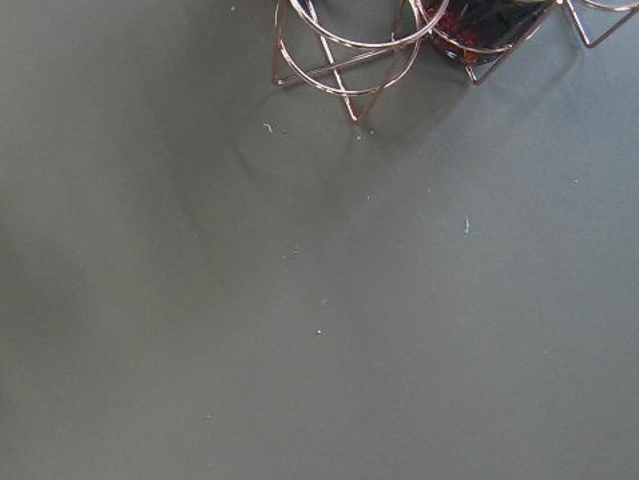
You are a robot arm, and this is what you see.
farther target (the surface at (79, 444), the surface at (243, 14)):
the surface at (243, 14)
depth at the surface at (129, 356):
37.9 cm
the surface at (79, 444)–the surface at (243, 14) distance:
29.8 cm
